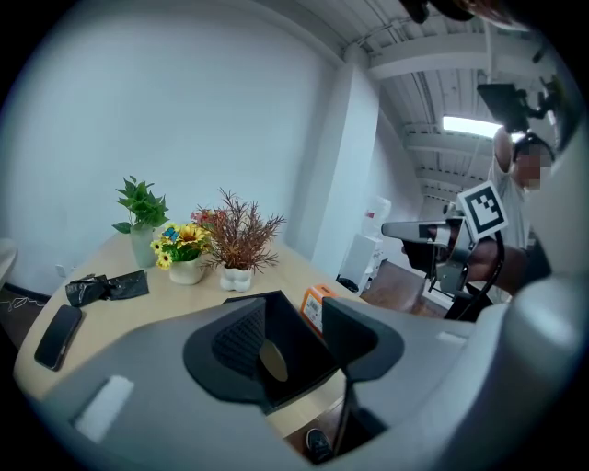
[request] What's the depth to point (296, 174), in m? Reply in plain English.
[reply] Point (296, 174) lies at roughly 1.135 m from the camera.
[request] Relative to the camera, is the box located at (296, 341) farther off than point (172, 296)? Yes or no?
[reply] no
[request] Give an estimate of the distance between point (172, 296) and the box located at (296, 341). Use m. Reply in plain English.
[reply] distance from point (172, 296) to the box located at (296, 341) is roughly 0.340 m
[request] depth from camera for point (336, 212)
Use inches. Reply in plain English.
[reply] The z-distance from the camera to point (336, 212) is 46.9 in.
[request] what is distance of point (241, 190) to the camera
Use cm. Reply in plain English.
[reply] The z-distance from the camera to point (241, 190) is 89.8 cm.
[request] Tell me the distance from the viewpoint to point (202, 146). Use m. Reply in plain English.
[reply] Point (202, 146) appears at a camera distance of 0.646 m.
